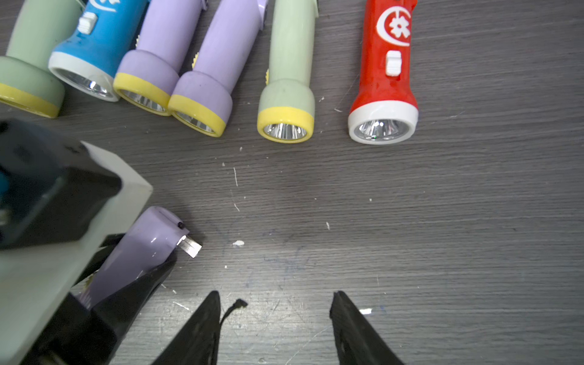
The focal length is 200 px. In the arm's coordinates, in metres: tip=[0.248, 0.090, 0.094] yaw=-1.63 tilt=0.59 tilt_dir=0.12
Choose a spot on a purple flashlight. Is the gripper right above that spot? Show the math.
Purple flashlight: pixel (147, 76)
Where the gripper would land: (293, 257)
Gap right in the image: about -0.109 m
Gap up in the image: about 0.133 m
Image right, in the arm's axes = (cos(yaw), sin(yaw)) = (cos(-1.63), sin(-1.63)) = (-0.059, -0.998)
Image up, in the arm's axes = (-sin(yaw), cos(yaw)) = (0.998, -0.059)
Move = gap right * image right + gap up * image up = -0.109 * (-0.059, -0.998) + 0.133 * (0.998, -0.059) = (0.139, 0.101) m
New position = tip + move = (0.248, 0.090) + (0.139, 0.101) = (0.387, 0.191) m
Distance to move = sqrt(0.139^2 + 0.101^2) = 0.172 m
Lined up (within 0.02 m)? 0.172 >= 0.02, so no
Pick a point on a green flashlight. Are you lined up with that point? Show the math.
Green flashlight: pixel (45, 95)
Where the gripper would land: (293, 257)
Gap right in the image: about -0.219 m
Gap up in the image: about 0.132 m
Image right, in the arm's axes = (cos(yaw), sin(yaw)) = (cos(-1.63), sin(-1.63)) = (-0.059, -0.998)
Image up, in the arm's axes = (-sin(yaw), cos(yaw)) = (0.998, -0.059)
Move = gap right * image right + gap up * image up = -0.219 * (-0.059, -0.998) + 0.132 * (0.998, -0.059) = (0.145, 0.211) m
New position = tip + move = (0.248, 0.090) + (0.145, 0.211) = (0.393, 0.301) m
Distance to move = sqrt(0.145^2 + 0.211^2) = 0.256 m
Lined up (within 0.02 m)? 0.256 >= 0.02, so no
